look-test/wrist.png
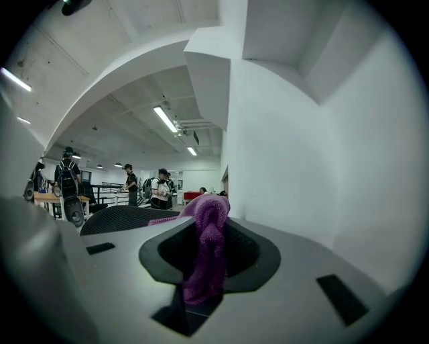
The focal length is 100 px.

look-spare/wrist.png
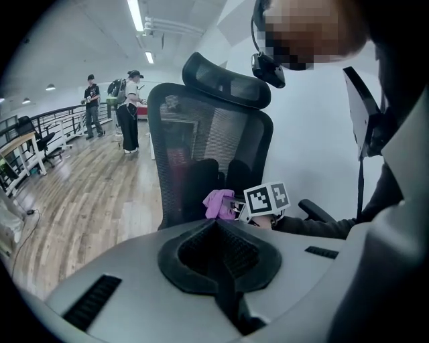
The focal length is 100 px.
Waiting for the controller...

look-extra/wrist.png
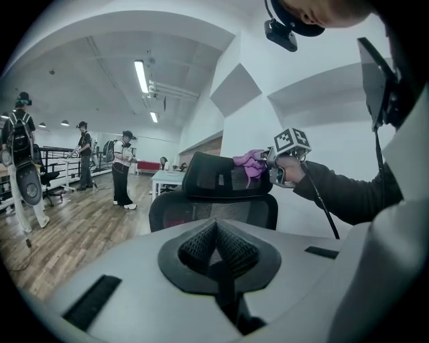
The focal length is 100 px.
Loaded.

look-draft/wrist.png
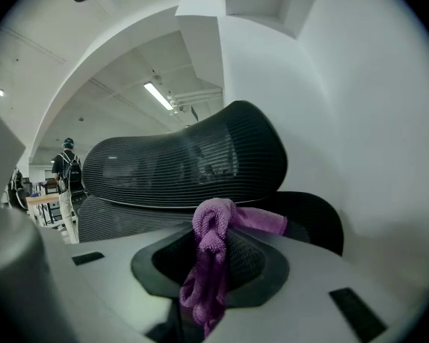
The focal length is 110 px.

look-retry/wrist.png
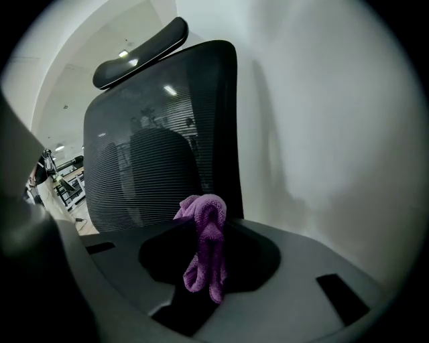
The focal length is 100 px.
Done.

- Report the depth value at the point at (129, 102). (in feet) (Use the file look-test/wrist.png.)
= 6.6
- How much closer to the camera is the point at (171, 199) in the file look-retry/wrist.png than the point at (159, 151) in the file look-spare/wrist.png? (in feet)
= 0.3
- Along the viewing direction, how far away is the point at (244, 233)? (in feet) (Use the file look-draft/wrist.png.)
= 0.3
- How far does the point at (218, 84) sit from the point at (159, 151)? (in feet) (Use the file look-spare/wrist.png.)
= 1.0
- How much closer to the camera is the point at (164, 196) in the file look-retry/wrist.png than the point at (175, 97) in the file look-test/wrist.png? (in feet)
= 6.5
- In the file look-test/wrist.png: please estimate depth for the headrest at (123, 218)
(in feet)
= 0.5
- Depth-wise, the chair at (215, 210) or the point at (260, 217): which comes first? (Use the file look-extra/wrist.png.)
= chair at (215, 210)
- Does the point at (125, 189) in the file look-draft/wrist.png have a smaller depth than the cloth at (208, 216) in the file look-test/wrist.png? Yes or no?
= No
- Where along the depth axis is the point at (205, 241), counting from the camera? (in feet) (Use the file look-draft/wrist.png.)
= 0.3
